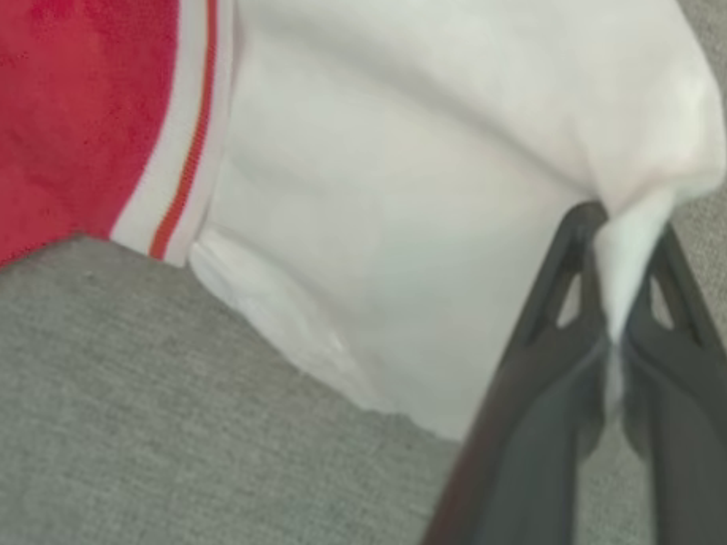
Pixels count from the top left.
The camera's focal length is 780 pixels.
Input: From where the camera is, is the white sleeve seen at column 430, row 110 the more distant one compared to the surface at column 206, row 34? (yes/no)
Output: no
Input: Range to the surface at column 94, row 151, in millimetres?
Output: 192 millimetres from the camera.
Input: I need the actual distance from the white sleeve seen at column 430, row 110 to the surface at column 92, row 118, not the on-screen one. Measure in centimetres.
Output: About 8.2 centimetres, straight-line.
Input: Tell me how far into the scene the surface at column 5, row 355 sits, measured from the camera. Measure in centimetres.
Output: Its depth is about 20.6 centimetres.
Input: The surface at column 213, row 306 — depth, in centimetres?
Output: That's 19.4 centimetres.
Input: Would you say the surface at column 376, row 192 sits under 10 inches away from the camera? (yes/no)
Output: yes
